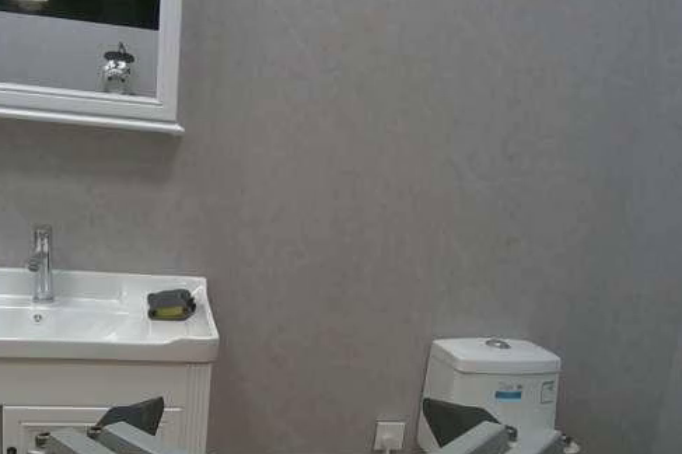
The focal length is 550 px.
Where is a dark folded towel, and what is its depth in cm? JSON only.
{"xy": [172, 306], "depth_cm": 119.3}
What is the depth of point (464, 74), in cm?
133.8
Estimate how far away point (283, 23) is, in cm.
125.0
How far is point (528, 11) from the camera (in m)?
1.33
